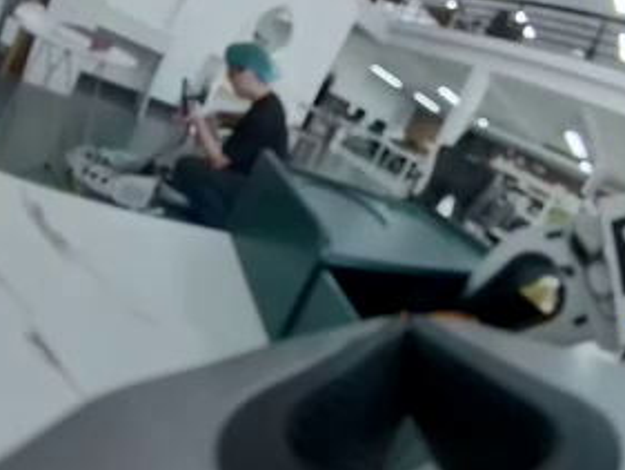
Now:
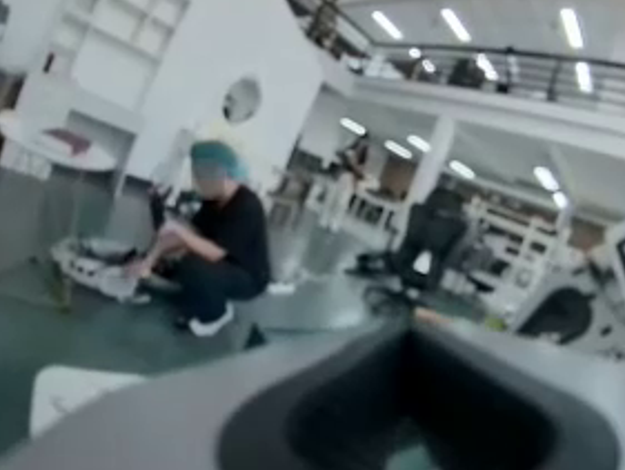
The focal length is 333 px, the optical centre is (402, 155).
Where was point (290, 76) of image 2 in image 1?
[323, 12]
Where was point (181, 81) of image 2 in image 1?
[212, 6]
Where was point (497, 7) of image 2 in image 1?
out of view
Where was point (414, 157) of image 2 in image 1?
[442, 110]
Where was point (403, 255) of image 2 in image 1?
[426, 196]
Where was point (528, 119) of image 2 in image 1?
[564, 76]
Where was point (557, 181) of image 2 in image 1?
[586, 148]
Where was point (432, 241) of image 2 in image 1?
[457, 188]
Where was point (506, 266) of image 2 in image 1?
[525, 225]
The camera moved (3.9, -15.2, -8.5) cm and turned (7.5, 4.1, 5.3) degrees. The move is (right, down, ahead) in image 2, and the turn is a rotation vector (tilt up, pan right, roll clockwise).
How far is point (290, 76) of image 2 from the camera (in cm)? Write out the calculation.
Match in image 1: (323, 12)
Lens distortion: too large to triangulate
Depth by eye ≈ 383.2 cm
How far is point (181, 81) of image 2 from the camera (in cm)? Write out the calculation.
Match in image 1: (212, 6)
Lens distortion: too large to triangulate
Depth by eye ≈ 284.5 cm
